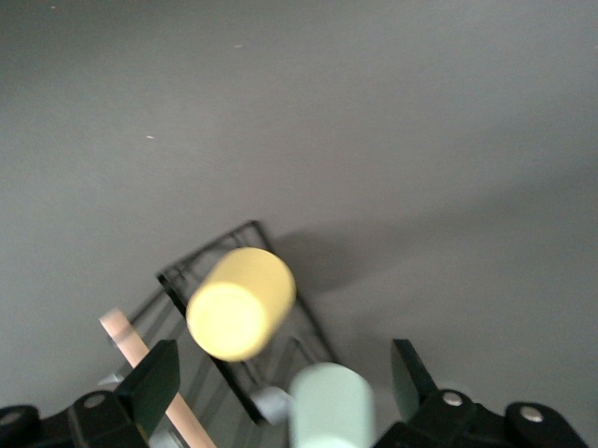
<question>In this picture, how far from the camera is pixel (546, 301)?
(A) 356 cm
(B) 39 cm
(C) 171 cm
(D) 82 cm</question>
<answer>B</answer>
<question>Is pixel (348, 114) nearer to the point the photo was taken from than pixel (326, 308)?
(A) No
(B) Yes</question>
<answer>B</answer>
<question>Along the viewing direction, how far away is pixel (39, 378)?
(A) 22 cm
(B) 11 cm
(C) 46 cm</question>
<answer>C</answer>
